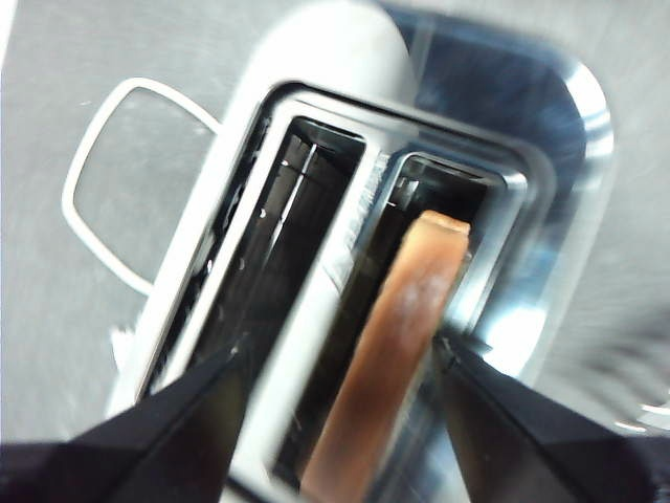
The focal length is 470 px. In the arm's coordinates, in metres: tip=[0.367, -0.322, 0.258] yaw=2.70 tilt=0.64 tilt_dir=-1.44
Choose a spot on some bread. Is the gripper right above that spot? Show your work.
Bread: pixel (404, 346)
Going straight down, the gripper lands at: (377, 360)
Offset right in the picture ≈ 0.009 m
Offset up in the picture ≈ 0.005 m
Picture right, in the arm's axes = (cos(yaw), sin(yaw)) = (cos(2.70), sin(2.70)) = (-0.904, 0.427)
Picture up, in the arm's axes = (-sin(yaw), cos(yaw)) = (-0.427, -0.904)
Move = offset right · picture right + offset up · picture up = 0.009 · (-0.904, 0.427) + 0.005 · (-0.427, -0.904) = (-0.010, -0.001) m
Target = tip + move = (0.367, -0.322) + (-0.010, -0.001) = (0.357, -0.323) m
Length of the move = √((-0.010)² + (-0.001)²) = 0.010 m
Lined up (within 0.02 m)? 0.010 < 0.02, so yes
